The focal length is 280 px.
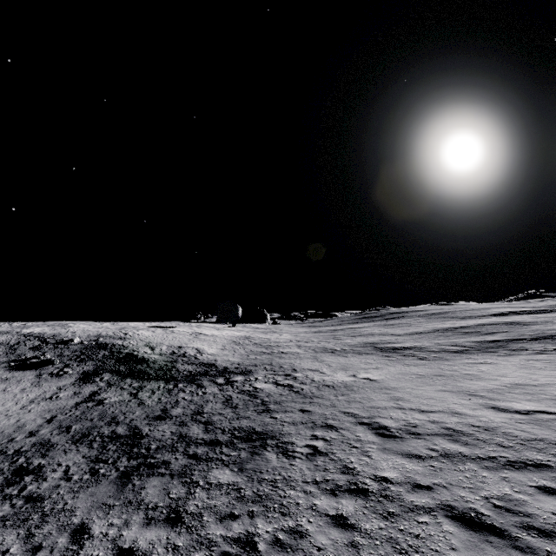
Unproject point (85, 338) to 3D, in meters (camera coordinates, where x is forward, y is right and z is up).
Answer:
(37.69, -26.09, -8.19)

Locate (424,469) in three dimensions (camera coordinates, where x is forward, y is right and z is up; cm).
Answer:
(666, 350, -459)

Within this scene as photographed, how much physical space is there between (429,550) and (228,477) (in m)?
5.02

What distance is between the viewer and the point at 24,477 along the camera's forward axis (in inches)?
376

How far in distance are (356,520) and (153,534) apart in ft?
13.6

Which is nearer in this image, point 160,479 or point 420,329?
point 160,479

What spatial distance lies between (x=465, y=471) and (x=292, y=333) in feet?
187

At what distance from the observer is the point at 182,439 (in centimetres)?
1095

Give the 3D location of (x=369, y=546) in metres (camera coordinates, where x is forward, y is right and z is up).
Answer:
(4.64, 1.53, -4.48)

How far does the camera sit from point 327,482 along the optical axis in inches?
262

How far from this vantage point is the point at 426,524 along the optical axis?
495 cm

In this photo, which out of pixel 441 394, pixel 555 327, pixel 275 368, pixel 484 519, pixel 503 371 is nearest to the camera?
pixel 484 519

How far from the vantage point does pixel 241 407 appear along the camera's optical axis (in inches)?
551

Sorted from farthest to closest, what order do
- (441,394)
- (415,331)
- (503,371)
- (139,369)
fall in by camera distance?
(415,331), (139,369), (503,371), (441,394)

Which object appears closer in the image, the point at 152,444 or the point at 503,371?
the point at 152,444

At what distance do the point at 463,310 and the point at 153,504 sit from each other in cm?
8160

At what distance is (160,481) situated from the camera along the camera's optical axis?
7887mm

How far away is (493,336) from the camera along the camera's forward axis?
28516mm

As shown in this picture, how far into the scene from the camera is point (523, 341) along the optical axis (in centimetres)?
2378

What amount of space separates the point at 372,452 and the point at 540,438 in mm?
4454

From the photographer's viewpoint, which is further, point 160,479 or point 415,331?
point 415,331

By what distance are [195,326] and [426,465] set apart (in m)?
69.0

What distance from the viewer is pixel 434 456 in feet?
23.6
